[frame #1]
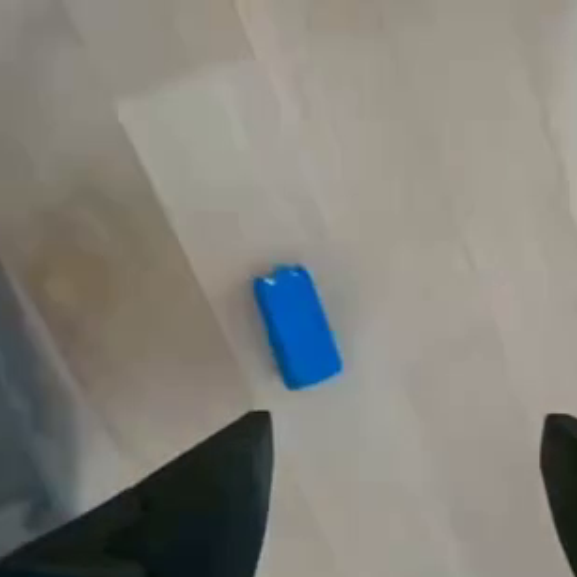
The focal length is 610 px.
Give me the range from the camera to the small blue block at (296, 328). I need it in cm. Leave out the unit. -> 19.6
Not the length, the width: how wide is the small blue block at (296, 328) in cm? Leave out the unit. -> 2.1
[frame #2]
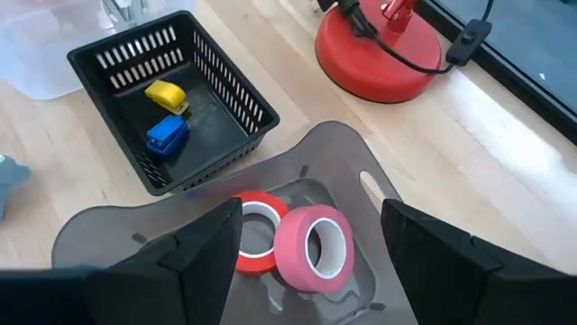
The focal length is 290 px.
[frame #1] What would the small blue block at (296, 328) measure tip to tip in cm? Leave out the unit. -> 4.0
